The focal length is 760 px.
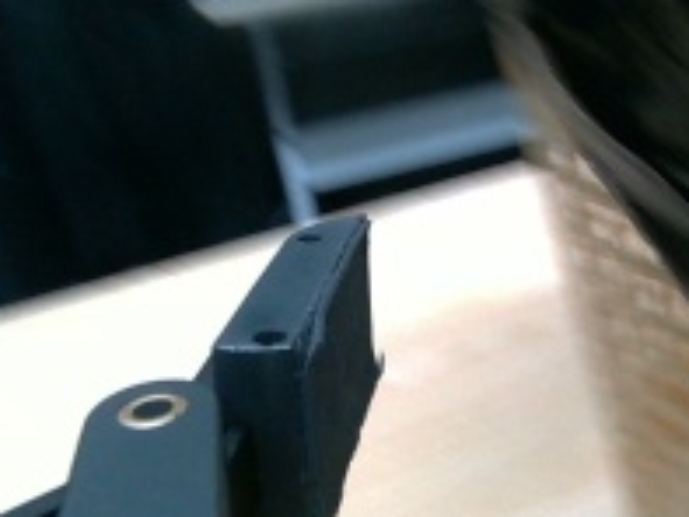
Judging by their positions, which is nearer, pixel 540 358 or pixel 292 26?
pixel 540 358

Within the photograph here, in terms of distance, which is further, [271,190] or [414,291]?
[271,190]

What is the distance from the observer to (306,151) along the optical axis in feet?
6.302

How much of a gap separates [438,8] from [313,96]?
0.405 meters

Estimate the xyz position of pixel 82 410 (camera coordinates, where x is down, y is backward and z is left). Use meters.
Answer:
(0.078, -0.420, 0.132)

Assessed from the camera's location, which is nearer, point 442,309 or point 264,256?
point 442,309

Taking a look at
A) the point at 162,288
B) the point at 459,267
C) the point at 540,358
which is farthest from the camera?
the point at 162,288

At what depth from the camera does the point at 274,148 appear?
1.963 meters

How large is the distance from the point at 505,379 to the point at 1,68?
1865 mm

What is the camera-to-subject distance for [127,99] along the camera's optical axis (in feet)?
6.541

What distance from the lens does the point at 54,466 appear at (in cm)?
38.0

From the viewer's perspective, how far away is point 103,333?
49.7cm

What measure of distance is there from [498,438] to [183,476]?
0.279 meters

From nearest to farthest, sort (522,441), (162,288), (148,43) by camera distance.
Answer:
1. (522,441)
2. (162,288)
3. (148,43)

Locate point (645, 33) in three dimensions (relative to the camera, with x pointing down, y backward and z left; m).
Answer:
(-0.027, -0.084, -0.035)

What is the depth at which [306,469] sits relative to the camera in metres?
0.079

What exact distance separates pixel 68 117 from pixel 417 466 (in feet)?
6.146

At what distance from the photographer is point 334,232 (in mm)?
106

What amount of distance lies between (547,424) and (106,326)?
29.8 cm

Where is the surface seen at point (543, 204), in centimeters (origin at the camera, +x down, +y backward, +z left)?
(-4.0, -54.6, -14.8)

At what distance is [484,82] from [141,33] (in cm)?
89.0

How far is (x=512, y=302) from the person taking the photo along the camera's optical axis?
426 mm

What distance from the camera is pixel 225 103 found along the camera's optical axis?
1945 millimetres
